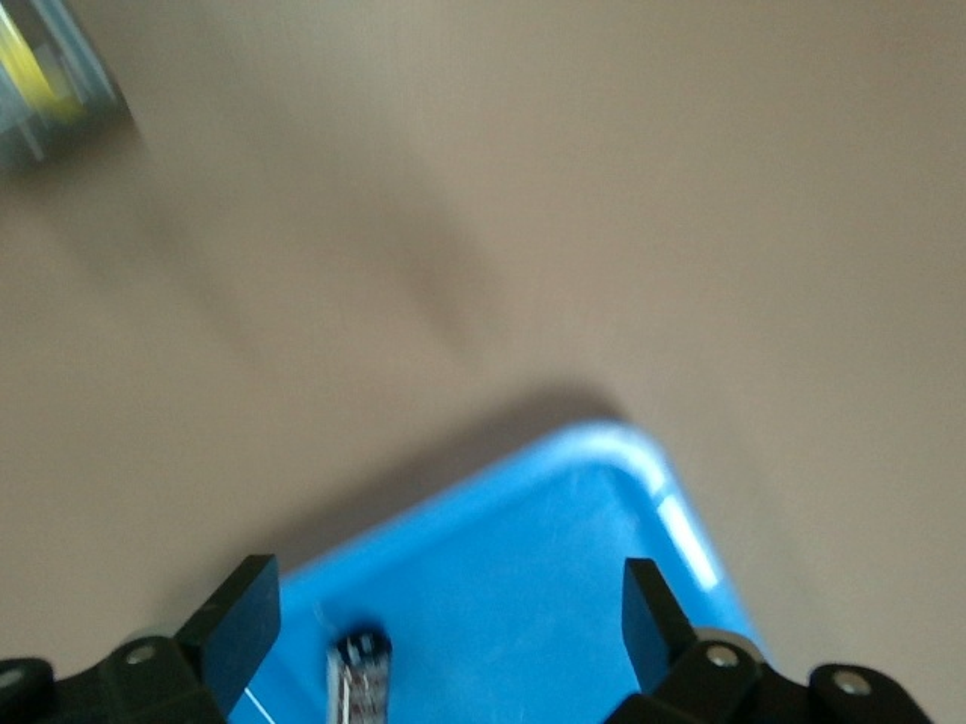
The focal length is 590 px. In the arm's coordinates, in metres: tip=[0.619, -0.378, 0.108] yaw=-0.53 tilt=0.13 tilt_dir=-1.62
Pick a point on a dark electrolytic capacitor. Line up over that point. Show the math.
Dark electrolytic capacitor: pixel (359, 656)
Where the gripper would land: (450, 453)
Offset right in the picture ~ -0.045 m
Offset up in the picture ~ -0.095 m
Picture right, in the arm's axes = (cos(yaw), sin(yaw)) = (cos(-0.53), sin(-0.53)) = (0.863, -0.506)
Picture up, in the arm's axes = (-sin(yaw), cos(yaw)) = (0.506, 0.863)
Move = offset right * picture right + offset up * picture up = -0.045 * (0.863, -0.506) + (-0.095) * (0.506, 0.863) = (-0.087, -0.059) m
Target = tip + move = (0.619, -0.378) + (-0.087, -0.059) = (0.532, -0.437) m
Length of the move = sqrt((-0.087)**2 + (-0.059)**2) = 0.105 m
Lined up before moving (within 0.02 m)? 0.105 >= 0.02, so no
